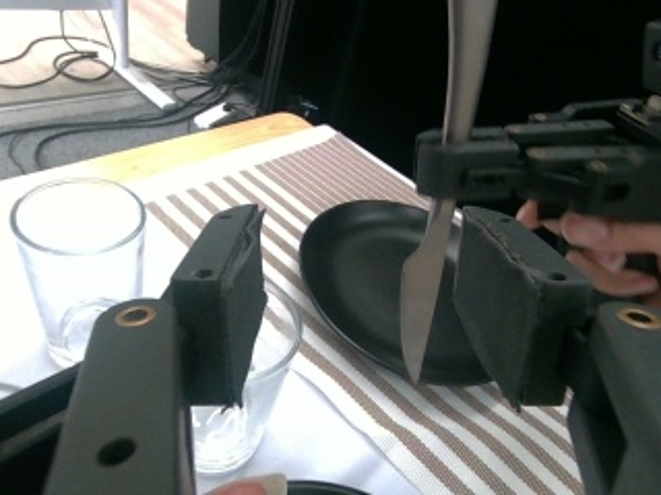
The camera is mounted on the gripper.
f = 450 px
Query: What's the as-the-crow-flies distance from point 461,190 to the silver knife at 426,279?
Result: around 52 mm
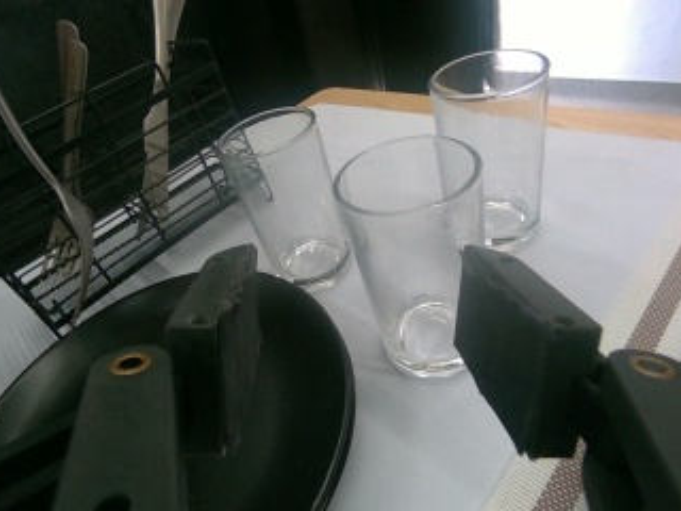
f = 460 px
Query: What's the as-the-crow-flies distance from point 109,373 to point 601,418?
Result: around 70 mm
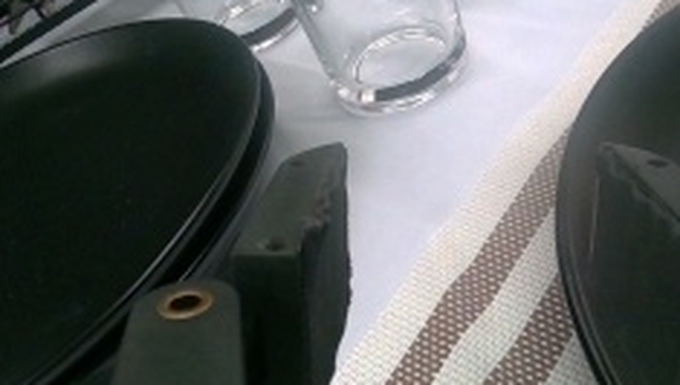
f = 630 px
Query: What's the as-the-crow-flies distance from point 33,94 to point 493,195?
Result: around 225 mm
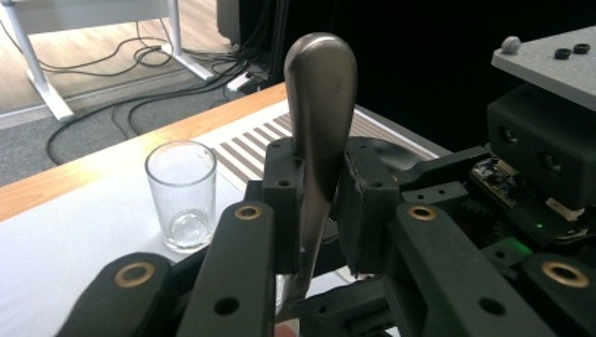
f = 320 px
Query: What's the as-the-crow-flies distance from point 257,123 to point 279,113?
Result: around 55 mm
